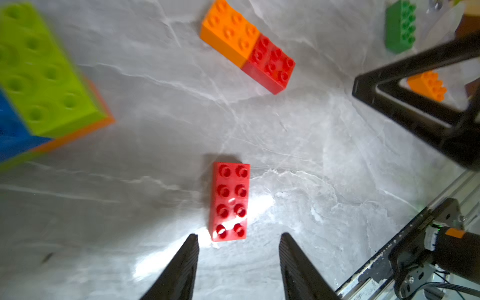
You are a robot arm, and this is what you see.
(1) What move do the gripper fingers need, in their own frame, to reach the orange brick seen at (427, 85)? Measure in millimeters.
Solution: right 306, up 49, forward 224
(2) Say whether the loose red brick seen at (229, 201) is less than 78 mm from the pincer tips.
Solution: Yes
